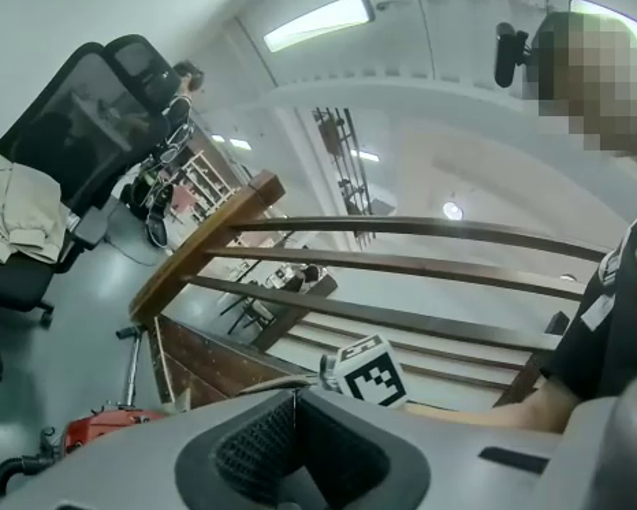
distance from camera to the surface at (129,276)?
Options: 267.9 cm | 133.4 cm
133.4 cm
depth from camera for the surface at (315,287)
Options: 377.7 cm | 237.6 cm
237.6 cm
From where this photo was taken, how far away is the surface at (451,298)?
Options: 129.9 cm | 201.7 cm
201.7 cm
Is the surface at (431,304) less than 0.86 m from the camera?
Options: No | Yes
No
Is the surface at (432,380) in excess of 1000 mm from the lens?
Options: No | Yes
Yes
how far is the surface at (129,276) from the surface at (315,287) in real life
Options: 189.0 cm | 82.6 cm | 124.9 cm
189.0 cm
